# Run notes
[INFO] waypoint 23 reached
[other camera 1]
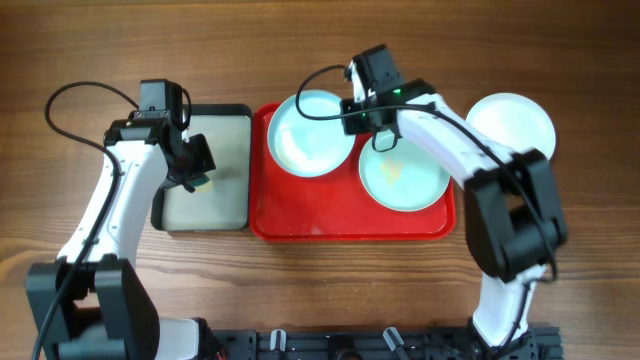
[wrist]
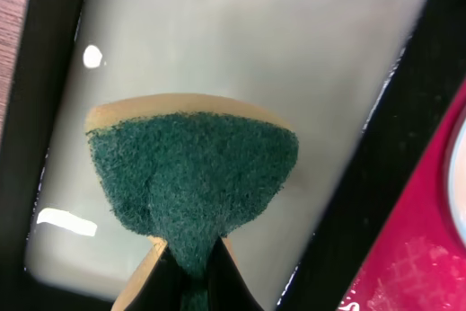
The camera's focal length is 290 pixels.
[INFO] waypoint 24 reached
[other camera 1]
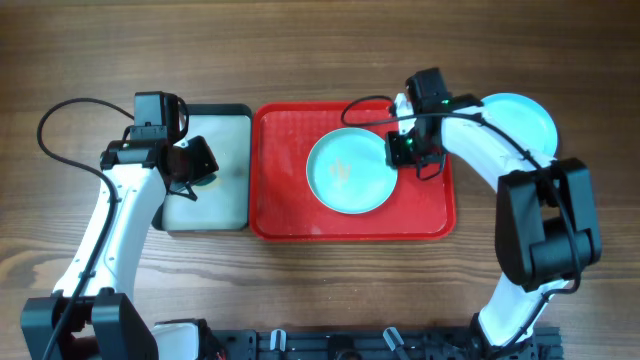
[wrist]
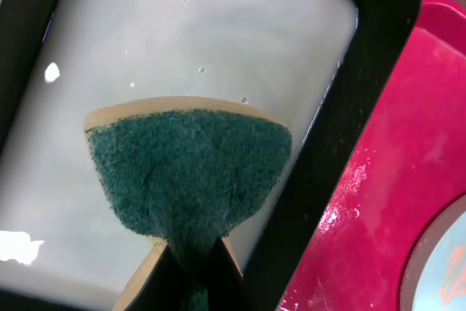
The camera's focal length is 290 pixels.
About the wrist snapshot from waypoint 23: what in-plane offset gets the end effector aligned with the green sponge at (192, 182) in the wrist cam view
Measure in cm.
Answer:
left 0.0 / up 2.7
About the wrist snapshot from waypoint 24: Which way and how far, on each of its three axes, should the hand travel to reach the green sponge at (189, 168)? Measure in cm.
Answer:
left 0.2 / up 2.8 / forward 0.6
